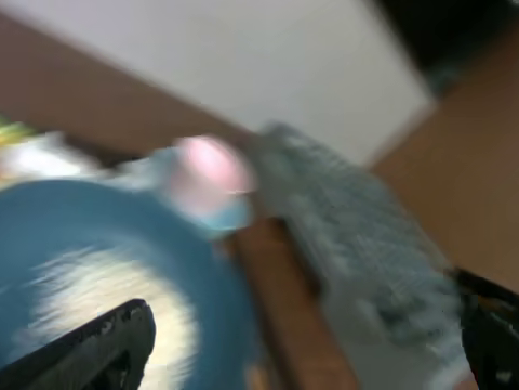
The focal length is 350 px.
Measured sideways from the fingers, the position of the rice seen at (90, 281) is 0.163m left.
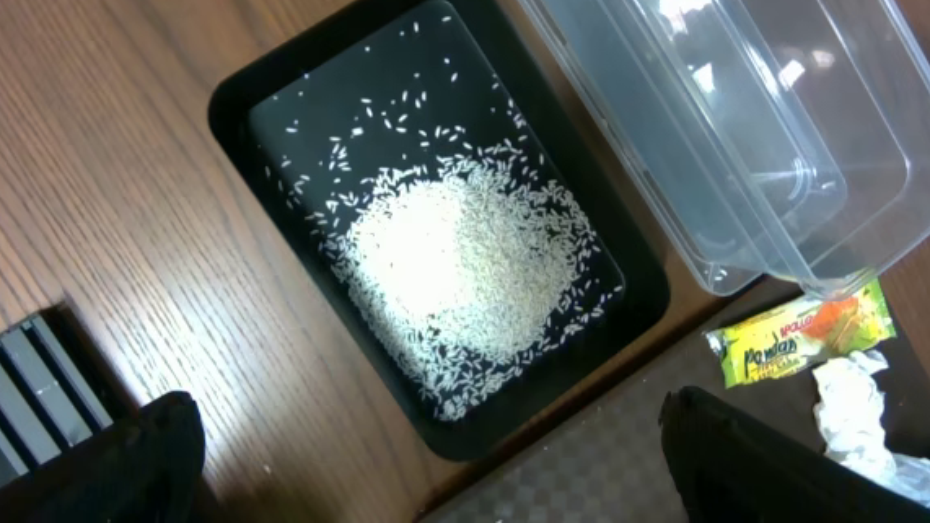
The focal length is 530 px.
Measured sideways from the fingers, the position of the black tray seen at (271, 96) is 0.101m left.
